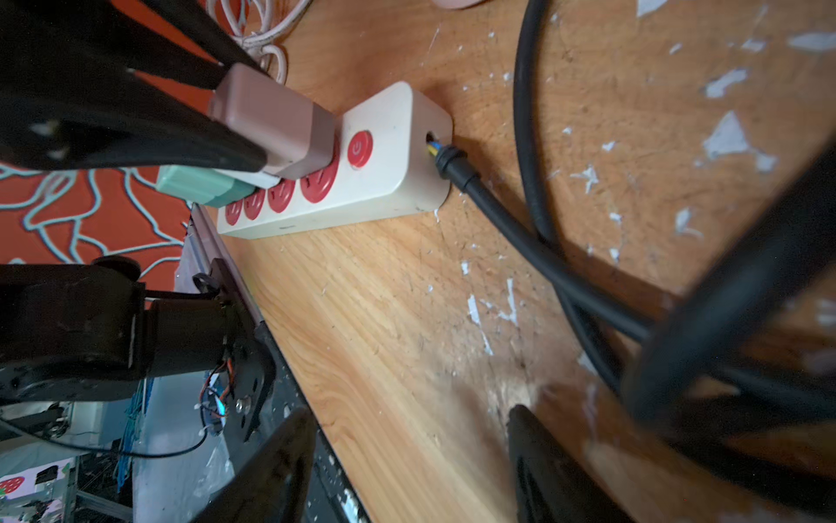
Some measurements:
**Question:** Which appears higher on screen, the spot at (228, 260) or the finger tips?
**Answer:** the spot at (228, 260)

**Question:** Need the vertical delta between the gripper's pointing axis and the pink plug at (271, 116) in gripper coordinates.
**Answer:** 8.2cm up

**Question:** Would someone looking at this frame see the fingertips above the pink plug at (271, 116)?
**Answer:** no

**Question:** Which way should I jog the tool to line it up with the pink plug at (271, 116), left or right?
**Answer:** left

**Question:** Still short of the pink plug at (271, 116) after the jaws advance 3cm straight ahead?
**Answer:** yes

